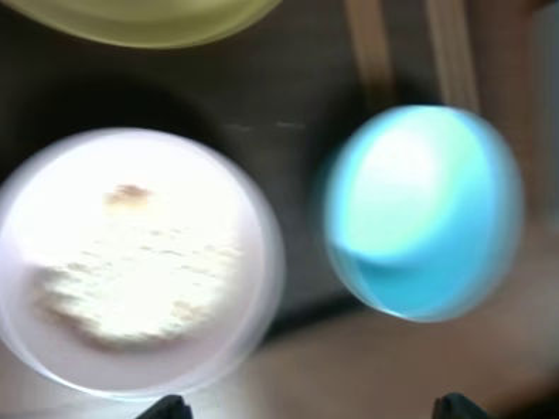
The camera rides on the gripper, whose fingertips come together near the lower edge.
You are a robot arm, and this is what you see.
Could you work out how far sideways the hand has to go to line up with the pale yellow plate located at x=137, y=23?
Answer:
Around 3.2 inches left.
wrist camera: gripper needs up or down to point at the pale yellow plate located at x=137, y=23?
Answer:
Move the hand up.
Distance the end effector must still advance to draw even with the pale yellow plate located at x=137, y=23?
Answer:
7.0 inches along the approach axis.
